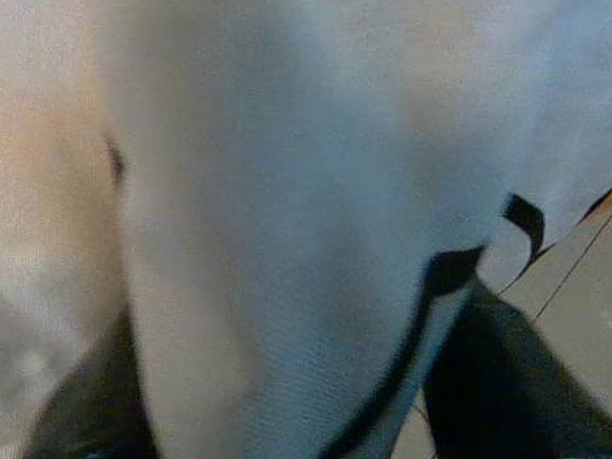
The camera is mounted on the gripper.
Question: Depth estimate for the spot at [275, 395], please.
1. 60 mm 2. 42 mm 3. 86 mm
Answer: 1

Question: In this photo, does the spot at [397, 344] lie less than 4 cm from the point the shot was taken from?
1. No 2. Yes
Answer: 1

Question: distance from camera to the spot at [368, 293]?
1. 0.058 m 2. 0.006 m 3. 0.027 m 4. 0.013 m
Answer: 1

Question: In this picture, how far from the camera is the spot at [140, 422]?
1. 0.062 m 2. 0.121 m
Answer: 1

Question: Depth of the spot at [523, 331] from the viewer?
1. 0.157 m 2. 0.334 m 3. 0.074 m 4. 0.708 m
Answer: 3

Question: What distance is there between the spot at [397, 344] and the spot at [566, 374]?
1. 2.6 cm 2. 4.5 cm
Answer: 1

